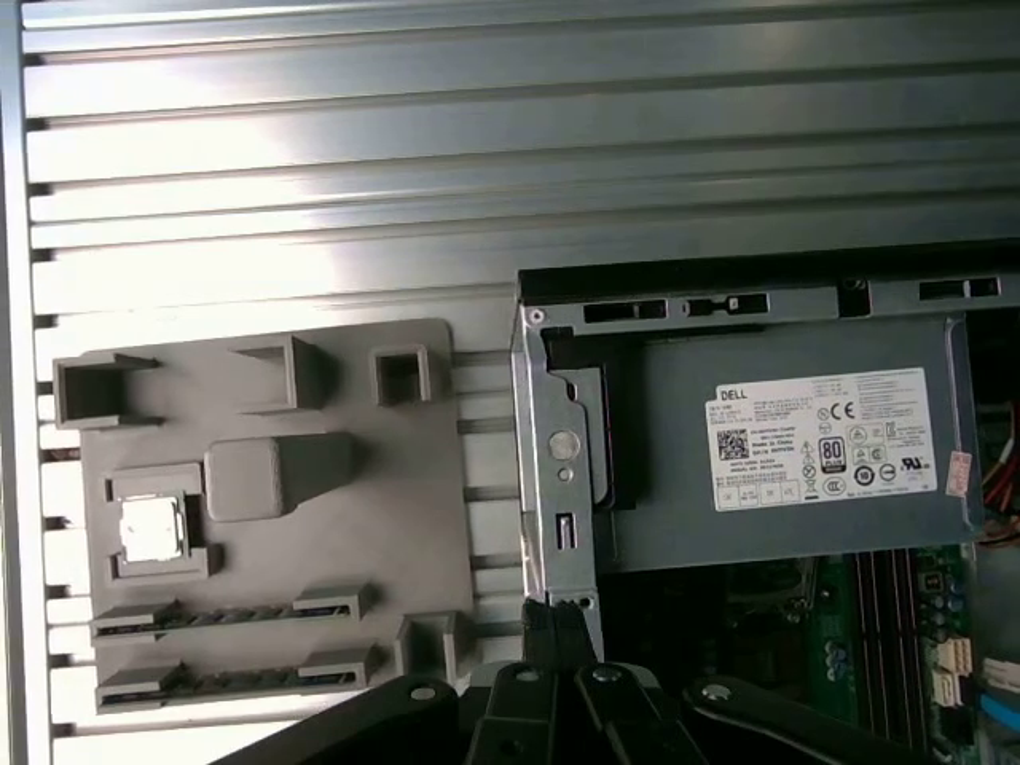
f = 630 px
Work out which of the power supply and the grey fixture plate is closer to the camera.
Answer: The power supply.
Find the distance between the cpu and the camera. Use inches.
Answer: 13.7 in.
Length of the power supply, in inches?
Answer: 4.5 in.
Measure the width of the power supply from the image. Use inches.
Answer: 3.1 in.
